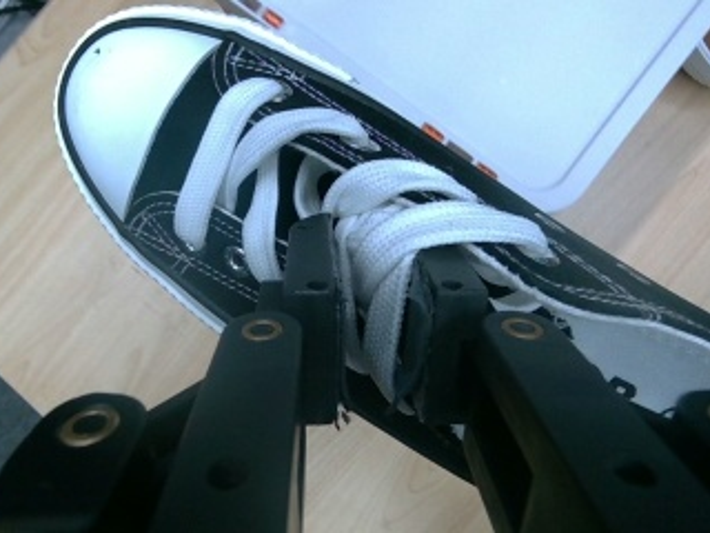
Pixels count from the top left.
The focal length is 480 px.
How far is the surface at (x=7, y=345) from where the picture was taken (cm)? 36.8
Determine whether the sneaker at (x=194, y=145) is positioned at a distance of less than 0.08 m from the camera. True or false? False
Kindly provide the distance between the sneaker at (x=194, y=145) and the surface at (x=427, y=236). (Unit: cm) 8.0
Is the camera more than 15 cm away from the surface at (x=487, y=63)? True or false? True
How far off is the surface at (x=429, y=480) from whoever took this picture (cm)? 35.8
